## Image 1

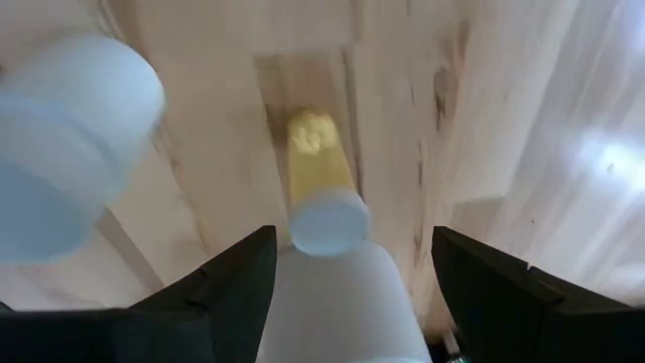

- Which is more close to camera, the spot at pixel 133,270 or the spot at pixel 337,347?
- The spot at pixel 337,347
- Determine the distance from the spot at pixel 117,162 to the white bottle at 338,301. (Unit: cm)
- 12.4 centimetres
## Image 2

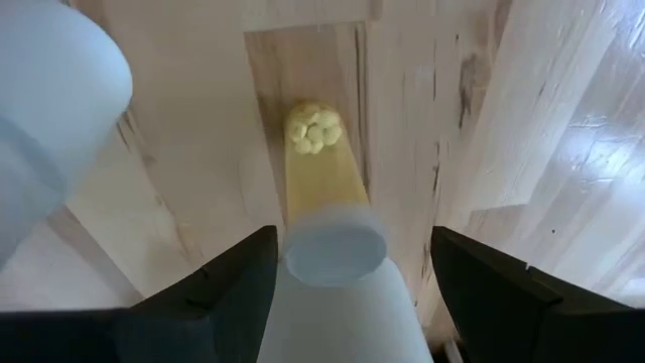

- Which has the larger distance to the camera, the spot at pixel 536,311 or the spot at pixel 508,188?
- The spot at pixel 508,188
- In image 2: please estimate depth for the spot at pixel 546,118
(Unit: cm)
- 13.6 centimetres
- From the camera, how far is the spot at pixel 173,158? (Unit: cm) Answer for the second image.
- 12.1 centimetres
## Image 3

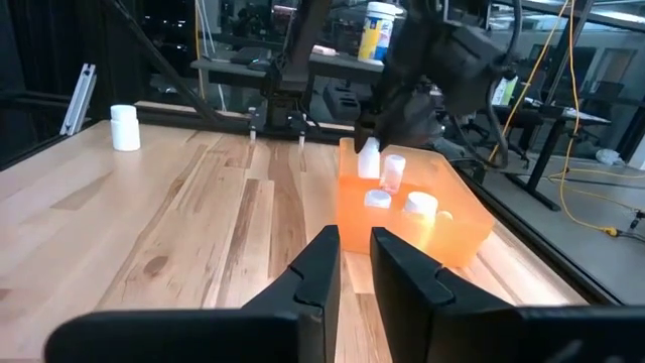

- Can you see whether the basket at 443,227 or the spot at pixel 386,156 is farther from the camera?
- The spot at pixel 386,156
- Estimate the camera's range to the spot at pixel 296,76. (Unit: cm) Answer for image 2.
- 10.8 centimetres
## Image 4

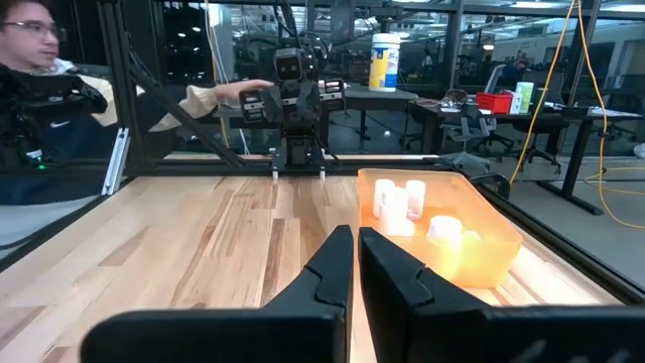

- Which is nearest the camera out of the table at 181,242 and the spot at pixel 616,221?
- The table at 181,242
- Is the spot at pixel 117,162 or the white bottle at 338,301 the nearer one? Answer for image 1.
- The spot at pixel 117,162
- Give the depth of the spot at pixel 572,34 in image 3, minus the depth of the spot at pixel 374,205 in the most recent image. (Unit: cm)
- 278.3 centimetres
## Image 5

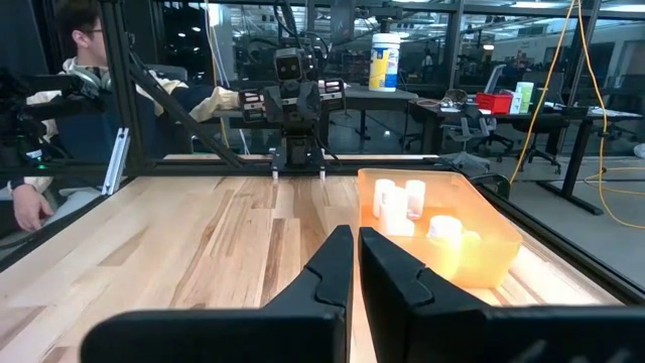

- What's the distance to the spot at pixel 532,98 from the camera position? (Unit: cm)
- 253.1 centimetres
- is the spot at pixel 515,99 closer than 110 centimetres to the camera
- No
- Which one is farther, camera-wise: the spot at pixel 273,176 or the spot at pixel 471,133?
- The spot at pixel 471,133
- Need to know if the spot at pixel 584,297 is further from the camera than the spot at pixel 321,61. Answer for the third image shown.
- No
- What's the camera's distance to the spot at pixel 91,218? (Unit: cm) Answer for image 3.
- 37.1 centimetres
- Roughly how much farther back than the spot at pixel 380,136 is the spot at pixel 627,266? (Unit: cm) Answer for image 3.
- 164.9 centimetres
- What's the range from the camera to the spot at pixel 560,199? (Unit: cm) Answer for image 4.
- 287.6 centimetres
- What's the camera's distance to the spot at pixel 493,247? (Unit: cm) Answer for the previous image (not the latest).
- 36.1 centimetres
